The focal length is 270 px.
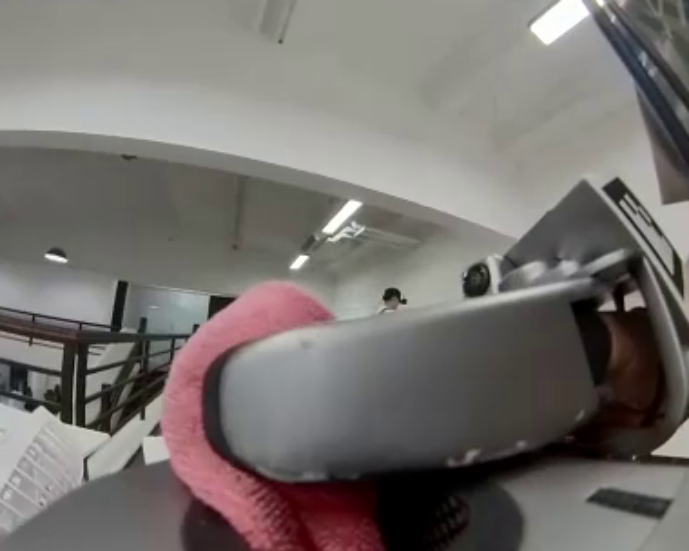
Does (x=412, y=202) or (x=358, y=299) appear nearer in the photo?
(x=412, y=202)

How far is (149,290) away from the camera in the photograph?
18.696ft

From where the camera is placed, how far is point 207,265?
5725 millimetres

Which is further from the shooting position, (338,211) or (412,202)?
(338,211)

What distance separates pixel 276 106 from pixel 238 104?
0.26 m

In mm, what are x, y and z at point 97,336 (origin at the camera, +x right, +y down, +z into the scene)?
(-1447, 352, 1241)

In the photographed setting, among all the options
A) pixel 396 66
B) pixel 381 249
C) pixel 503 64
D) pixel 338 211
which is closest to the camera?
pixel 503 64

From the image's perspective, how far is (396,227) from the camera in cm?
468.7

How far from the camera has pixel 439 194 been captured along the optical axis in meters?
2.10

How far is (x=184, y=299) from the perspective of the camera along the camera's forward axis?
599.0cm

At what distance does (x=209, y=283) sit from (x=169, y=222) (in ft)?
5.18

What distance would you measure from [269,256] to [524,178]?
536.4cm

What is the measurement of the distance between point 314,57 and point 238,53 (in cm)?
62.1

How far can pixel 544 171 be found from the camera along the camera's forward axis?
2.41 meters

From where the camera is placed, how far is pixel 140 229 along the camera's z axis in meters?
4.96

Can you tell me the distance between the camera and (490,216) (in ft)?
7.59

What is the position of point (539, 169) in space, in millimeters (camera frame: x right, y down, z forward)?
(2090, -1143, 2477)

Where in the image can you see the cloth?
[278,528]
